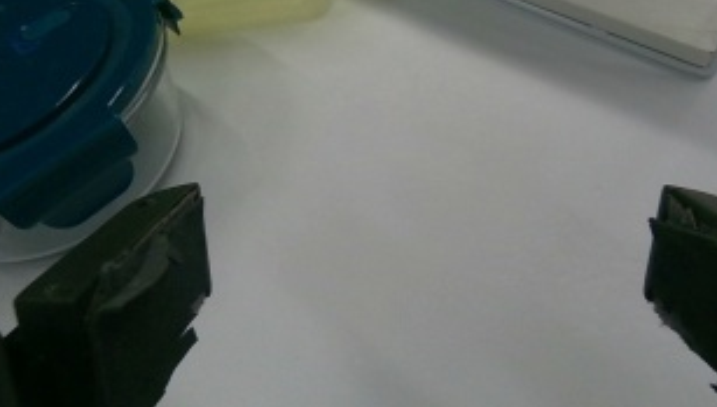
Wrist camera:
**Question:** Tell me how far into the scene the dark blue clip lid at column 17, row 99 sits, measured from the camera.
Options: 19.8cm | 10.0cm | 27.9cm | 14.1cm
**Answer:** 19.8cm

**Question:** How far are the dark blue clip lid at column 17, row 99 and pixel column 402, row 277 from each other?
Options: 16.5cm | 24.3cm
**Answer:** 16.5cm

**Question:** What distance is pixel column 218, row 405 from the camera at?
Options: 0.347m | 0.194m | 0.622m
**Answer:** 0.194m

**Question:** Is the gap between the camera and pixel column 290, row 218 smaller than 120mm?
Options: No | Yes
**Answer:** No

